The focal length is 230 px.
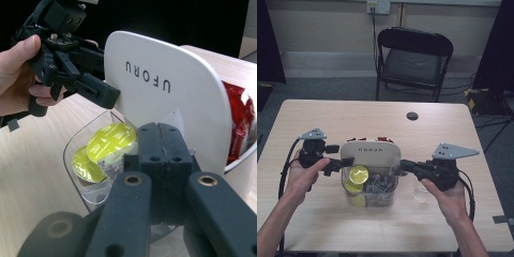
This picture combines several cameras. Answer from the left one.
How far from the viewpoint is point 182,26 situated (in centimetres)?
131.1

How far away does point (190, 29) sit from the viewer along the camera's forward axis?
1.277 metres

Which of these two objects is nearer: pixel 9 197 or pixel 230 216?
pixel 230 216

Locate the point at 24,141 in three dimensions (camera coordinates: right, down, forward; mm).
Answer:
(-210, 27, 476)

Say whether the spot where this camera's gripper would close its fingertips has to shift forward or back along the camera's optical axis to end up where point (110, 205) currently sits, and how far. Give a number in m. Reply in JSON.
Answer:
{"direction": "back", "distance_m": 0.051}

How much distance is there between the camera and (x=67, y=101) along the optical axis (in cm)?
57.3

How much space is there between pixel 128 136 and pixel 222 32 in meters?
1.336

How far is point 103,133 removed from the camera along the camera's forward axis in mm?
249

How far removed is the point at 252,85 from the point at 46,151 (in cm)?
42.6

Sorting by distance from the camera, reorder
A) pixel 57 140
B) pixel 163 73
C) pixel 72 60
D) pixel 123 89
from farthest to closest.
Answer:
pixel 57 140 > pixel 72 60 > pixel 123 89 > pixel 163 73

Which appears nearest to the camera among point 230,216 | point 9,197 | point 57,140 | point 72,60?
point 230,216

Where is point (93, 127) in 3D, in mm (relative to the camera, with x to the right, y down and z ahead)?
(-40, -2, 271)

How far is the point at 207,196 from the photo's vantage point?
63mm

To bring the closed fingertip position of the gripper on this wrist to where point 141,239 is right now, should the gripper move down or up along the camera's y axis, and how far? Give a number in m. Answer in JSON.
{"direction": "down", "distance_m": 0.018}

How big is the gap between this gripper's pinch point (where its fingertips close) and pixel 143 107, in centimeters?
9.8

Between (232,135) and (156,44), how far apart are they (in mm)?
83

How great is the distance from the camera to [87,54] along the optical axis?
0.297 m

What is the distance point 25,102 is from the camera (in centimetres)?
31.5

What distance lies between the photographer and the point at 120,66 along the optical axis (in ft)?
0.712

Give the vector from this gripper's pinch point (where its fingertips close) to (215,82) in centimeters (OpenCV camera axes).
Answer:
(3.6, -3.2, 1.5)

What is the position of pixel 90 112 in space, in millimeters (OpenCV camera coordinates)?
(-83, -36, 514)

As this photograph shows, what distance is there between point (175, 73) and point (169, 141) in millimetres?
75

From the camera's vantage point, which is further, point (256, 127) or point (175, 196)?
point (256, 127)

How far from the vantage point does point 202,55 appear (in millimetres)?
621

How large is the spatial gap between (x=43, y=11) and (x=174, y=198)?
0.250 meters

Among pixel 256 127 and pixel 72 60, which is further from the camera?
pixel 72 60

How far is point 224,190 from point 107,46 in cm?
19.5
